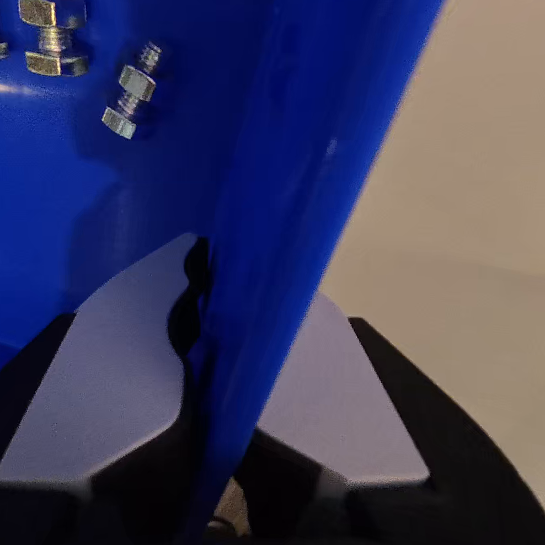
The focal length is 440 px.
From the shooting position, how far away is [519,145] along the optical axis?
37.5 centimetres

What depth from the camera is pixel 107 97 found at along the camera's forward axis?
0.137 m

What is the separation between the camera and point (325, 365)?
86mm

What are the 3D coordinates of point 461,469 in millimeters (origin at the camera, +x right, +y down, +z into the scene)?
(27, 29, 70)

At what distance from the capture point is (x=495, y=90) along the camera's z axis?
350 millimetres

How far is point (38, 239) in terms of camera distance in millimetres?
169

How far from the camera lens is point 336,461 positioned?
2.71 inches

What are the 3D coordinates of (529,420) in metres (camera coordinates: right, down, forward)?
(0.309, 0.180, 0.593)

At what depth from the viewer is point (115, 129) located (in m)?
0.134

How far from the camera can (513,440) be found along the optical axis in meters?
0.611

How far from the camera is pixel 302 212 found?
5.4 cm

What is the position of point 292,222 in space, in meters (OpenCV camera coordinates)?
(0.002, -0.006, 0.056)
